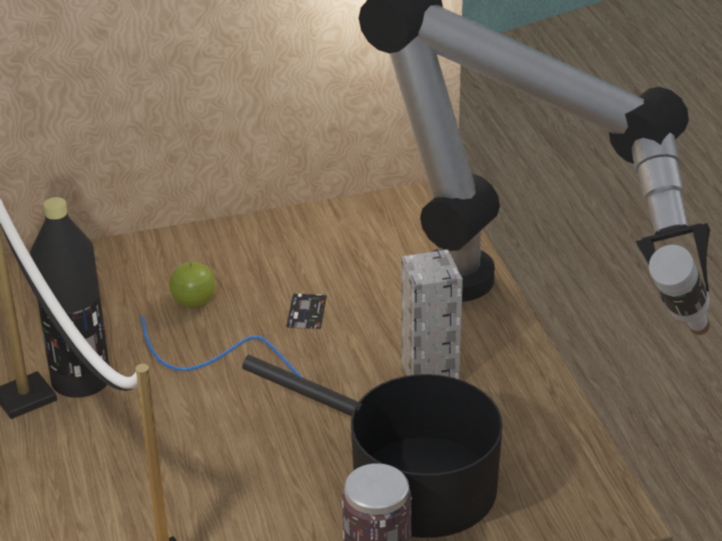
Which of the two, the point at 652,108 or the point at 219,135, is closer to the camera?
the point at 652,108

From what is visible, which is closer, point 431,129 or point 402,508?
point 402,508

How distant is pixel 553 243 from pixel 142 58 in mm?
1904

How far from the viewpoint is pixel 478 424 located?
7.308ft

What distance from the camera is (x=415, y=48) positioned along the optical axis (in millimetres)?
2366

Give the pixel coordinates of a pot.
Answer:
(420,441)

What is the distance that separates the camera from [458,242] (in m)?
2.476

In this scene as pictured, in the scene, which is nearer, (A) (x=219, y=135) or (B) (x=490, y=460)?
(B) (x=490, y=460)

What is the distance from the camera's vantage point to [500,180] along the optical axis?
14.644 ft

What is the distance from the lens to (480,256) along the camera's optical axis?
258.1 cm

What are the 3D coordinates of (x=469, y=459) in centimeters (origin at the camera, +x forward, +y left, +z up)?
(224.9, -15.0, -26.1)

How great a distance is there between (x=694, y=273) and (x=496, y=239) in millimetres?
2003

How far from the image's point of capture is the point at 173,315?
99.48 inches

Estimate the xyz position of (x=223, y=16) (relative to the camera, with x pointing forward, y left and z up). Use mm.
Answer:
(2529, 214, 394)

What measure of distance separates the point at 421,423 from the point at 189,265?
0.480 meters

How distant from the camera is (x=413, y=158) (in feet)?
9.134

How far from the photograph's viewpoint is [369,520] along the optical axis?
199.7cm

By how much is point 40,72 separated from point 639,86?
2.725 metres
